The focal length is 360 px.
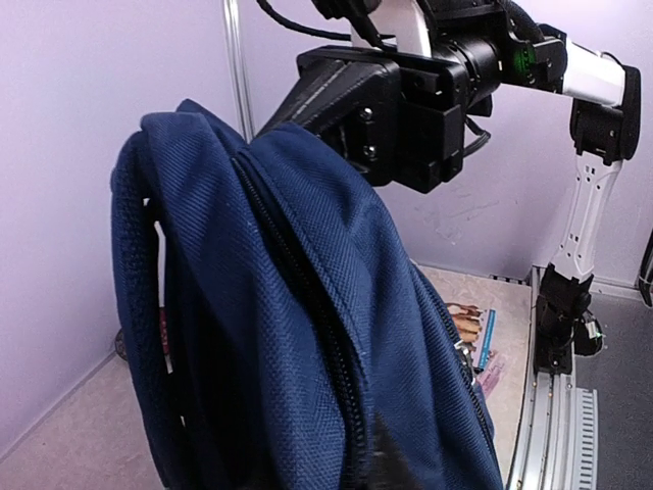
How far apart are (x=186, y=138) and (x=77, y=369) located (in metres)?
0.71

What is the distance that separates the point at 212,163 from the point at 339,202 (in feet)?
0.11

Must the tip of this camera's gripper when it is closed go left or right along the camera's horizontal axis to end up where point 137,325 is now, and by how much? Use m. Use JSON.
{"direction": "left", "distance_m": 0.051}

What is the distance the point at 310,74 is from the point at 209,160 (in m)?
0.11

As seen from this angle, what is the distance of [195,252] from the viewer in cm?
7.9

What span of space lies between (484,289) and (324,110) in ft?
2.14

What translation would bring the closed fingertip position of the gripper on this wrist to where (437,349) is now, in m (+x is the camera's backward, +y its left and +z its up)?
(-0.007, -0.032, 0.020)

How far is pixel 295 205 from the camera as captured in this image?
0.09 meters

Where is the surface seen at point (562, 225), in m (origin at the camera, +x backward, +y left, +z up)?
(-0.669, -0.511, 0.045)

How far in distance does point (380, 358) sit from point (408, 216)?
77.6cm

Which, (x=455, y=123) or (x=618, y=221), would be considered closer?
(x=455, y=123)

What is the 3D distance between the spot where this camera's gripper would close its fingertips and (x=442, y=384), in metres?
0.03

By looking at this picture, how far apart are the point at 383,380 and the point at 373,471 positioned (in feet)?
0.10

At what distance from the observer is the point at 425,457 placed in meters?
0.09

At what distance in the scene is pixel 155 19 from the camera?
58.2cm

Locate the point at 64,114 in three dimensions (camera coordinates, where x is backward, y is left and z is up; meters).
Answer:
(-0.475, 0.451, 0.224)

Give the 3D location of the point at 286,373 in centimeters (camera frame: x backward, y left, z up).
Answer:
(-6.8, 0.8, -2.5)

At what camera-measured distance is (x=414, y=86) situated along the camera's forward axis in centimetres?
16.0

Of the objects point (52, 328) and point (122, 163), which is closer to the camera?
point (122, 163)

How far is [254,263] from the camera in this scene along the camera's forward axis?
7.5 cm

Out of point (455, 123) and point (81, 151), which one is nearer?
point (455, 123)

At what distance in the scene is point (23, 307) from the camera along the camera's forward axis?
455 millimetres

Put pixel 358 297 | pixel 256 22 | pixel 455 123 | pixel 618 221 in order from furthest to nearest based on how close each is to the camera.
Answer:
pixel 256 22 > pixel 618 221 > pixel 455 123 > pixel 358 297

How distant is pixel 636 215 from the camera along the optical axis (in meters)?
0.56

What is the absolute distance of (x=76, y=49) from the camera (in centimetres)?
45.5

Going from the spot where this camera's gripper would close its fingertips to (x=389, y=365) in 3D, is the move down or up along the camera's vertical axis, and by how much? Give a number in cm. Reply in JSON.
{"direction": "up", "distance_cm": 1.9}

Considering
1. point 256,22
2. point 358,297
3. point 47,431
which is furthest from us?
point 256,22
